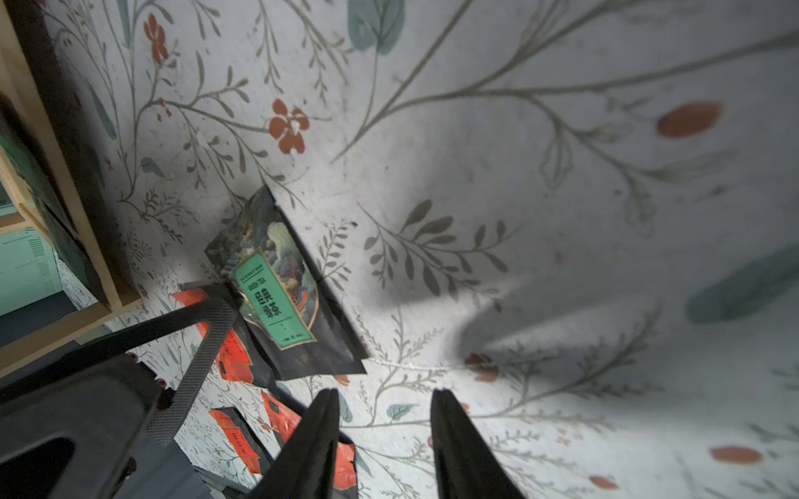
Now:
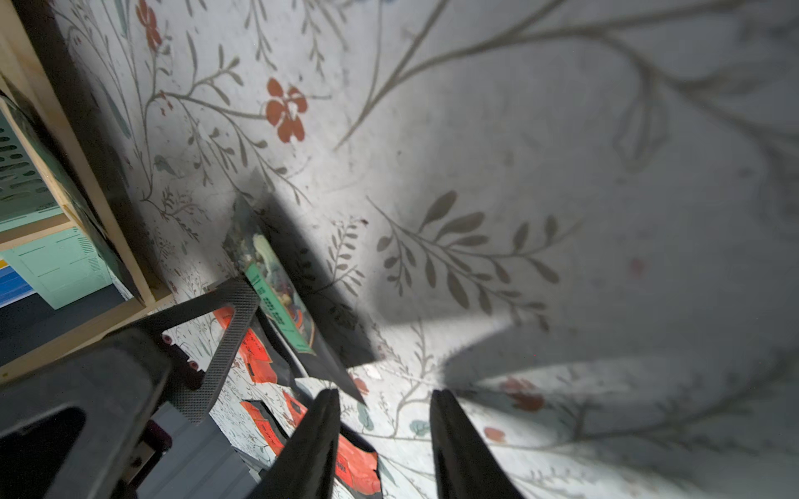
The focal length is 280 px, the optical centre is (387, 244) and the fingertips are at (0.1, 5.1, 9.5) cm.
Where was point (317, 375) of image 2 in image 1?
[299, 373]
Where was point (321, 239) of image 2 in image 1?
[312, 239]
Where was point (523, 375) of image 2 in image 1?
[482, 351]
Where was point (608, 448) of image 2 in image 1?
[547, 405]
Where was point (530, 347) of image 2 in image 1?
[488, 326]
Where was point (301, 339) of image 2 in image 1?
[298, 325]
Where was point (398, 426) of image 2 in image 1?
[376, 413]
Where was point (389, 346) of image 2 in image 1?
[371, 335]
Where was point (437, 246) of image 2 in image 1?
[415, 244]
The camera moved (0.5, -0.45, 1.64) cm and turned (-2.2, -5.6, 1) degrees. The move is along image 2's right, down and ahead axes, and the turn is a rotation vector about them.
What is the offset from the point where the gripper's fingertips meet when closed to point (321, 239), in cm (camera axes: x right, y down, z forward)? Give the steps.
Match in image 1: (312, 239)
Lens distortion: small
Without the rotation = (312, 239) rotated by (2.2, 5.6, -1) degrees = (340, 229)
Shift in x = 340 - 321 = 19 px
Pixels from centre = 340 - 387 = -47 px
Depth = (focal length · move right - pixels from centre · move ahead) / shift = (280 · 0.5 - (-47) · 1.64) / 19 = (140 - (-77.08)) / 19 = 217.08 / 19 = 11.4 cm
Right of the camera = (x - centre x) · depth / focal length = (321 - 387) · 11.4 / 280 = -2.7 cm
Down from the camera = (y - centre y) · depth / focal length = (239 - 244) · 11.4 / 280 = -0.2 cm
Offset = (right, down, depth) - fingertips = (-2.7, -0.2, 11.4) - (0.1, 5.1, 9.5) = (-2.8, -5.3, 1.9) cm
Would closing now pinch that exact spot? no
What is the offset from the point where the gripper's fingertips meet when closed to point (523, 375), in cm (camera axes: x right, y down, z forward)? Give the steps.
Match in image 1: (482, 351)
Lens distortion: small
Without the rotation = (482, 351) rotated by (2.2, 5.6, -1) degrees = (514, 341)
Shift in y = 341 - 375 = -34 px
Pixels from centre = 341 - 244 = 97 px
Depth = (focal length · move down - pixels from centre · move ahead) / shift = (280 · (-0.45) - 97 · 1.64) / (-34) = (-126 - 159.08) / (-34) = -285.08 / (-34) = 8.4 cm
Right of the camera ≈ 4.1 cm
Down from the camera ≈ 3.7 cm
Offset = (right, down, depth) - fingertips = (4.1, 3.7, 8.4) - (0.1, 5.1, 9.5) = (4.0, -1.4, -1.1) cm
Would closing now pinch that exact spot? maybe
